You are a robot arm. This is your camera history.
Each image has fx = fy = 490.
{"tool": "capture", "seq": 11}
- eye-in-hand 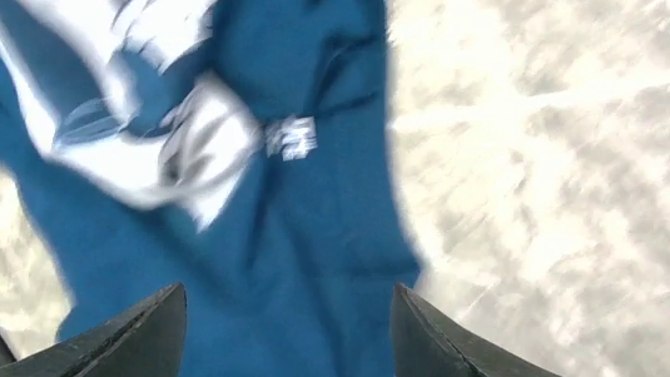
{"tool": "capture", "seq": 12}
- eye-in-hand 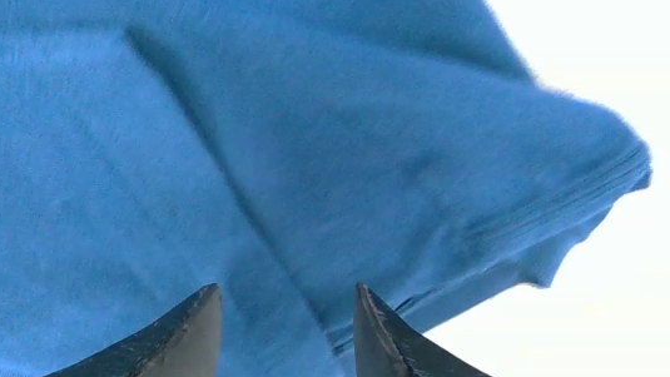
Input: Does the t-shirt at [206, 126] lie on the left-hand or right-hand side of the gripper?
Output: That's left.
